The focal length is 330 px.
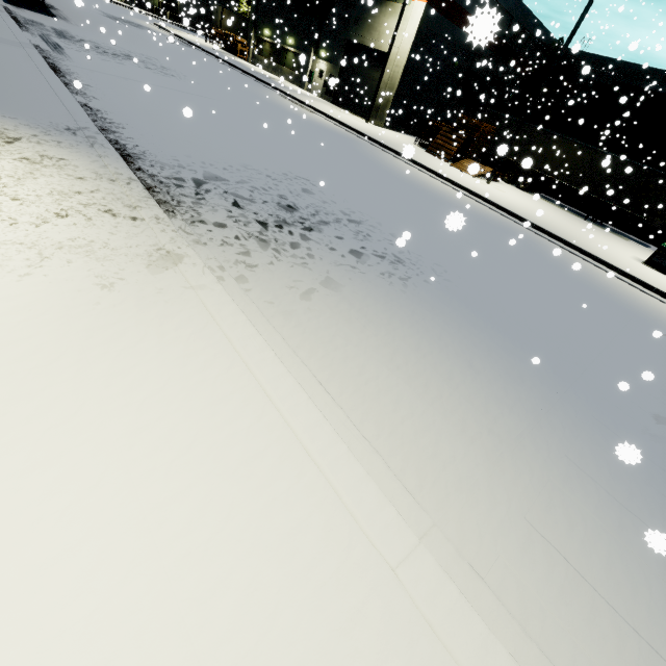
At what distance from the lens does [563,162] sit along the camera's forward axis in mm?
23953

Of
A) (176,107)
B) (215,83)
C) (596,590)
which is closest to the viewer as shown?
(596,590)

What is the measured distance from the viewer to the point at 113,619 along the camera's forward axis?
5.93 feet

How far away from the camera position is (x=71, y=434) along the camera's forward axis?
245cm

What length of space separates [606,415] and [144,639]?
6424 mm

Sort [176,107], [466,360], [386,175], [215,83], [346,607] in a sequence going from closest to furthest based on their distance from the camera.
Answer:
[346,607] → [466,360] → [176,107] → [386,175] → [215,83]

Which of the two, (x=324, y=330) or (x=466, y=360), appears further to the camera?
(x=466, y=360)

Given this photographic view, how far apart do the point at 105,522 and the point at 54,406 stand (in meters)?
1.04

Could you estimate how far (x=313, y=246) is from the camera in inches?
266

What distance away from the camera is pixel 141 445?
2535 mm

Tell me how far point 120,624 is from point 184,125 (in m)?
12.6

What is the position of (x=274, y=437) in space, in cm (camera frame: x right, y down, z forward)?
(-52, 92, 293)

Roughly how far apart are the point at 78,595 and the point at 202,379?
1667mm

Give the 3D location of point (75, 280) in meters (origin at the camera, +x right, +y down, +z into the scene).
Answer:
(-2.81, -0.57, 3.63)

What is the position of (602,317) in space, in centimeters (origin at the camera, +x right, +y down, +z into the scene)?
(711, -40, 880)

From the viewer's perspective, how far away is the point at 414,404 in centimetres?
416

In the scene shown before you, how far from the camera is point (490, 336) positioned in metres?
6.12

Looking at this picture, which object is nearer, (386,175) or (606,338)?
(606,338)

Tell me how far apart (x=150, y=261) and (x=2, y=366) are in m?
2.02

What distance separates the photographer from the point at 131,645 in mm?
1755

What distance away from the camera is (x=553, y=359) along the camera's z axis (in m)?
6.20

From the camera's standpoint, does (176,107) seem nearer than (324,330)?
No

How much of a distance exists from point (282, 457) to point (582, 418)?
4.75 metres
